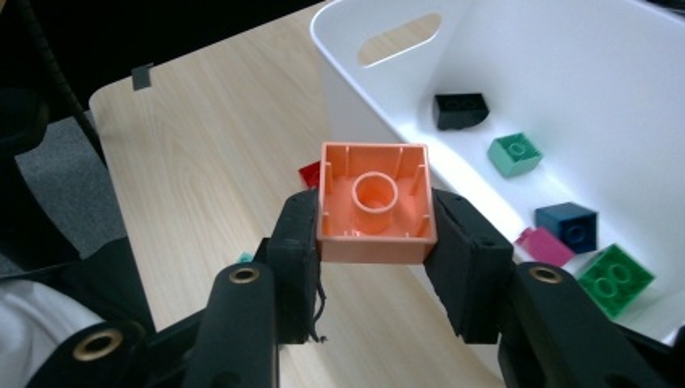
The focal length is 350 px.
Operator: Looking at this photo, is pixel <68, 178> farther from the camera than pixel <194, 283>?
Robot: Yes.
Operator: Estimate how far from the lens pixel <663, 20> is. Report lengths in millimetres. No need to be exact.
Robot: About 205 millimeters.
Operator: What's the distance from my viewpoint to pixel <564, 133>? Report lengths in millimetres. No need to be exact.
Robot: I'd say 292 millimeters.
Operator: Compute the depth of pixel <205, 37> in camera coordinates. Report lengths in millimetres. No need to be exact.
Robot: The depth is 946 millimeters.
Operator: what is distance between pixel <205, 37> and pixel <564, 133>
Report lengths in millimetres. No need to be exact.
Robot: Straight line: 934 millimeters.
